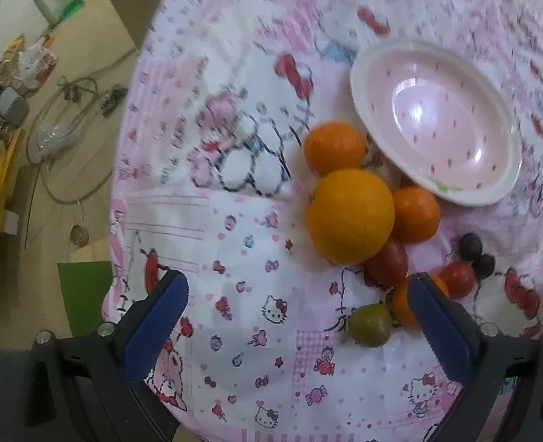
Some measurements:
<question>How far away from the viewer does the spot at column 221, row 96 sit? Reply in plain English.</question>
<answer>Depth: 196 millimetres.</answer>
<question>between the spot at column 343, row 333 and the spot at column 74, row 245 which is further from camera
Reply in plain English.</question>
<answer>I think the spot at column 74, row 245.</answer>
<question>Are the camera and the spot at column 443, row 187 separated by more than 90 millimetres?</question>
<answer>Yep.</answer>
<question>How distant is the spot at column 278, row 313 from the spot at column 343, row 333? Reply in plain English.</question>
<answer>Best guess: 49 millimetres.</answer>
